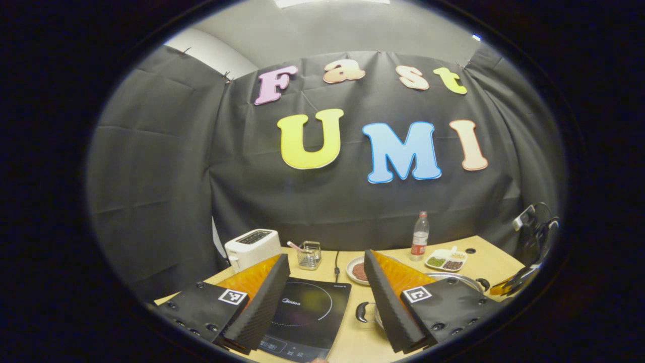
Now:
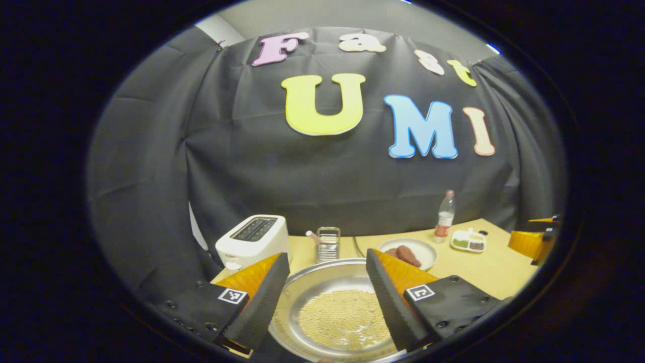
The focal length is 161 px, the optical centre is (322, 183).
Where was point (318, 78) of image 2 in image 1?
[305, 117]
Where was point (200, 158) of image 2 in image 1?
[220, 184]
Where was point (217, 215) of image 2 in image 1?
[234, 228]
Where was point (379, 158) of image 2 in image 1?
[359, 184]
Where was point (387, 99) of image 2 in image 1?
[365, 128]
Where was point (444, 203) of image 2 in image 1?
[418, 224]
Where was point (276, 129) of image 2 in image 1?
[275, 164]
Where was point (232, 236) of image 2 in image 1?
[236, 241]
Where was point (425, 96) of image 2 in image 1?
[405, 118]
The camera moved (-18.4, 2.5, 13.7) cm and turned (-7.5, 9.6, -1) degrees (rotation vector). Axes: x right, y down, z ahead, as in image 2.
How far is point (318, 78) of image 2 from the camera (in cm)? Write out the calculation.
Same point in image 1: (305, 117)
Lens distortion: too large to triangulate
Estimated depth ~ 55.5 cm
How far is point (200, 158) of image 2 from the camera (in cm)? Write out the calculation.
Same point in image 1: (220, 184)
Lens distortion: too large to triangulate
Estimated depth ~ 59.9 cm
